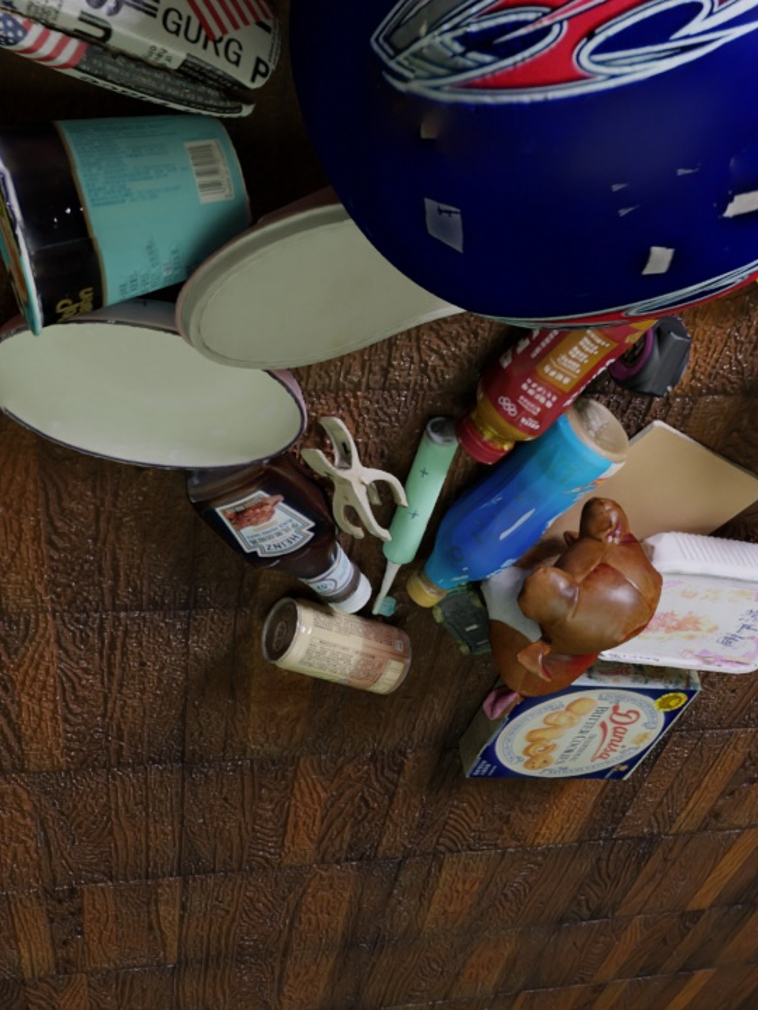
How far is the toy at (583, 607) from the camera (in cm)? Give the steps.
Edge pixels: (483, 709), (662, 576)
Actual size ≈ 17.5 cm
Apparent size = √((662 − 483)² + (709 − 576)²) = 223 px
Focal length ≈ 1290 px
Distance from the camera = focal length × actual size / apparent size = 1290 × 17.5 / 223 = 101.2 cm
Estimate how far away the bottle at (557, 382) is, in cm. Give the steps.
Edge pixels: (489, 464), (638, 320)
Actual size ≈ 13.7 cm
Apparent size = √((638 − 489)² + (464 − 320)²) = 207 px
Distance from the camera = focal length × actual size / apparent size = 1290 × 13.7 / 207 = 85.4 cm
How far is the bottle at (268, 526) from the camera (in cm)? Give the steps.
Edge pixels: (202, 469), (358, 612)
Actual size ≈ 15.7 cm
Apparent size = √((358 − 202)² + (612 − 469)²) = 212 px
Distance from the camera = focal length × actual size / apparent size = 1290 × 15.7 / 212 = 95.5 cm
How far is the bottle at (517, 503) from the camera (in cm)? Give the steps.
Edge pixels: (411, 597), (615, 417)
Actual size ≈ 20.3 cm
Apparent size = √((615 − 411)² + (597 − 417)²) = 272 px
Distance from the camera = focal length × actual size / apparent size = 1290 × 20.3 / 272 = 96.3 cm
